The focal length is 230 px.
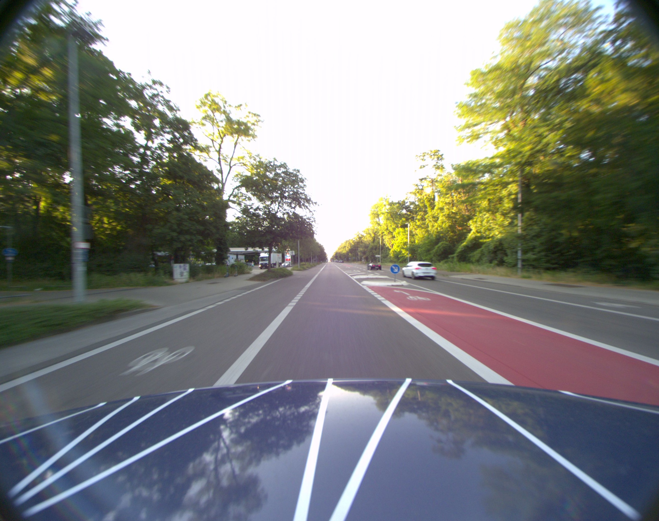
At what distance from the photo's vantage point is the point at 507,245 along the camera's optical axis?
61.7ft

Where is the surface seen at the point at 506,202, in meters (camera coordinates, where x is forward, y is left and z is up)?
(21.34, -16.23, 5.58)

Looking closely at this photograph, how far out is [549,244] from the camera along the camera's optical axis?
15582 millimetres

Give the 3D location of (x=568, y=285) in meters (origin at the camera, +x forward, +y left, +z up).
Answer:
(13.16, -13.51, -1.24)

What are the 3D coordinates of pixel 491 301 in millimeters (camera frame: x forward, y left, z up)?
(9047, -6264, -1484)

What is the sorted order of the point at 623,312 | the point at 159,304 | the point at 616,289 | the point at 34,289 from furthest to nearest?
the point at 34,289
the point at 616,289
the point at 159,304
the point at 623,312

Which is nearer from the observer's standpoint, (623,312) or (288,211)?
(623,312)

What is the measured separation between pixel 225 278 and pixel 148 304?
1265 cm

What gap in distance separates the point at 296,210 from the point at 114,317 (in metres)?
19.4

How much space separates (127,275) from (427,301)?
70.0 feet

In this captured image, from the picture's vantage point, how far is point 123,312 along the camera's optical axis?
303 inches

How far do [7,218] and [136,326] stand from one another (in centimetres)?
3293

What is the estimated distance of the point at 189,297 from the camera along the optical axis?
462 inches

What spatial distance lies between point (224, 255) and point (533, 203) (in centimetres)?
2773

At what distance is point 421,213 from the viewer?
5810 centimetres

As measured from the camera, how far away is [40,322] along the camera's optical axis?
560 cm

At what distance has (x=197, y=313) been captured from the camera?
26.5 feet

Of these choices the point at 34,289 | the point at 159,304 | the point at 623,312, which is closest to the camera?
the point at 623,312

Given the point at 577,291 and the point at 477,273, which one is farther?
the point at 477,273

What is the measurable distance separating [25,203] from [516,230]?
1748 inches

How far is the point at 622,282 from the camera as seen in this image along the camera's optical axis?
12.7m

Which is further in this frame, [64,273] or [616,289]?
[64,273]

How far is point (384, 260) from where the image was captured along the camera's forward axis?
223 feet
